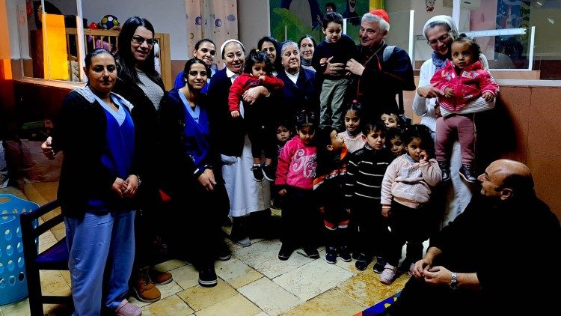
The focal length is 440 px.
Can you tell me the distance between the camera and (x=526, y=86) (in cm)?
282

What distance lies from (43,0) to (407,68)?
13.6 feet

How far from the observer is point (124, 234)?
2.53 meters

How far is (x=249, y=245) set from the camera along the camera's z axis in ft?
12.1

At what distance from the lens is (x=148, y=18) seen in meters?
7.07

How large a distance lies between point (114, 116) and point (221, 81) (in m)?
1.22

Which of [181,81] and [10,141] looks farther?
[10,141]

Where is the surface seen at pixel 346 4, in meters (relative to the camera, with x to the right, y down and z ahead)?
(1.33, -3.09, 8.83)

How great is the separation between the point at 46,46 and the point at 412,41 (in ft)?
15.6

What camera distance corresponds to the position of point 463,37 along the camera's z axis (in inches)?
105

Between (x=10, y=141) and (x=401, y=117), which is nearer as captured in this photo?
(x=401, y=117)

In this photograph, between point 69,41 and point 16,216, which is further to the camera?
point 69,41

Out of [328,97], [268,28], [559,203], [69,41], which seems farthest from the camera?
[268,28]

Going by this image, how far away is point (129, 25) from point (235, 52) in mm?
955

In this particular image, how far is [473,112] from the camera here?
107 inches

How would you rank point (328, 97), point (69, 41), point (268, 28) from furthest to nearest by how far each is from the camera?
point (268, 28)
point (69, 41)
point (328, 97)

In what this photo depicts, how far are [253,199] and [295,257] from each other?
0.57m

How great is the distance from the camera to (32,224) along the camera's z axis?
2.38m

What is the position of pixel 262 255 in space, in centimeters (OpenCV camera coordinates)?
(-15, 78, 351)

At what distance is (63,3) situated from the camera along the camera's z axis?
17.0 ft

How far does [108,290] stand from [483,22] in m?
3.48

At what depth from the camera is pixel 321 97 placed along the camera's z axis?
3.49 m

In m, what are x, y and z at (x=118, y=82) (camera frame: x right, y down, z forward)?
(-0.97, -0.45, 2.62)
